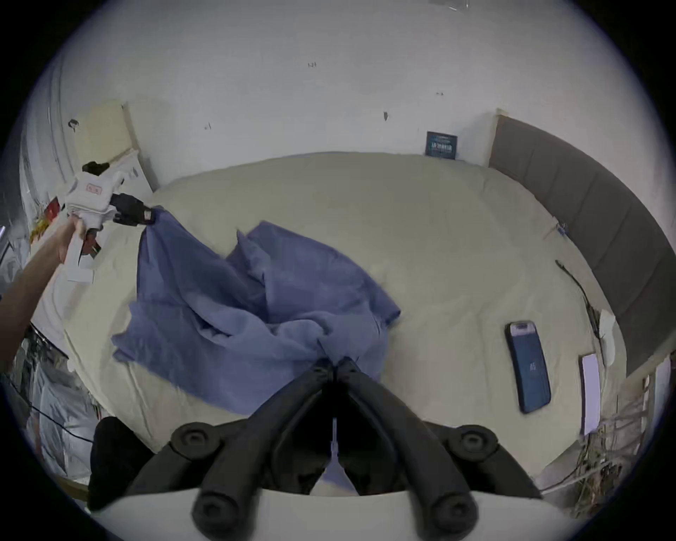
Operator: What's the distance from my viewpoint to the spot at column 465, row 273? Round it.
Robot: 32 cm
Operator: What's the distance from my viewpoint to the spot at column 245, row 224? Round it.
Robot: 46 cm
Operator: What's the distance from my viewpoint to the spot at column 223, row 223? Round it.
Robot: 47 cm
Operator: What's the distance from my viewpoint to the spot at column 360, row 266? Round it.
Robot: 35 cm
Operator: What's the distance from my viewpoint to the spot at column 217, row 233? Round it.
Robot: 44 cm
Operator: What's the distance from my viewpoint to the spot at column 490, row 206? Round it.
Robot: 46 cm
